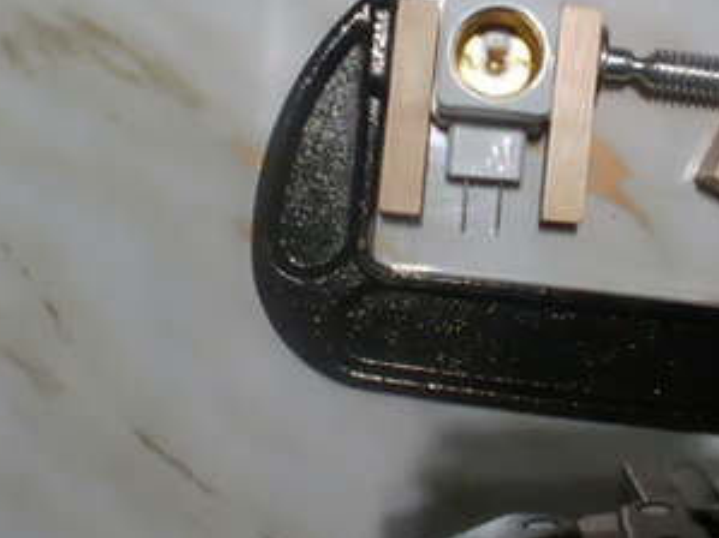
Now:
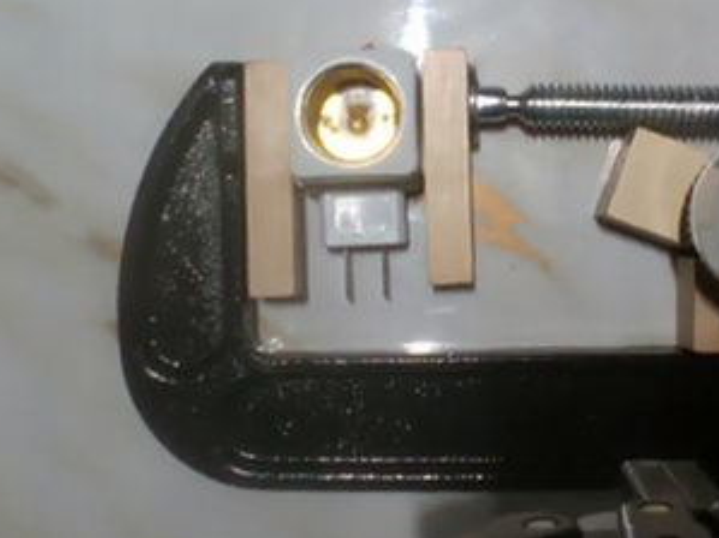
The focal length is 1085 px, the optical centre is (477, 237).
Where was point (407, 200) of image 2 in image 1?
[528, 142]
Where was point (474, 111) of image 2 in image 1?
[603, 67]
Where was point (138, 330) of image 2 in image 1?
[269, 229]
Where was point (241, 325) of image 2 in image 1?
[365, 236]
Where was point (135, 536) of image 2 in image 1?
[238, 421]
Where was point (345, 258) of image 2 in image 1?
[463, 187]
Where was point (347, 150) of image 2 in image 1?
[487, 86]
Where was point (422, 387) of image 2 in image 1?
[521, 315]
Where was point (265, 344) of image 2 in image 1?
[381, 258]
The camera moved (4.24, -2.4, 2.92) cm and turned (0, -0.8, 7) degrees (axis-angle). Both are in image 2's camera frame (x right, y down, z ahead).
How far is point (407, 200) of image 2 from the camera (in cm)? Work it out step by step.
Match in image 1: (528, 142)
Lens distortion: small
Corrected for the turn = (528, 142) rotated by (0, 0.8, -7) degrees = (531, 135)
Parallax in x = 531 − 407 = 124 px
Pixels from centre = 531 − 477 = 54 px
Depth = (focal length × move right − pixels from centre × move ahead) ÷ parallax = (1085 × 4.24 − 54 × 2.92) ÷ 124 = (4600.4 − 157.68) ÷ 124 = 4442.72 ÷ 124 = 35.8 cm
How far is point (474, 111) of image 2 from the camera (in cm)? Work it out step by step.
Match in image 1: (603, 67)
Lens distortion: small
Corrected for the turn = (603, 67) rotated by (0, 0.8, -7) degrees = (597, 52)
Parallax in x = 597 − 474 = 123 px
Pixels from centre = 597 − 477 = 120 px
Depth = (focal length × move right − pixels from centre × move ahead) ÷ parallax = (1085 × 4.24 − 120 × 2.92) ÷ 123 = (4600.4 − 350.4) ÷ 123 = 4250 ÷ 123 = 34.6 cm
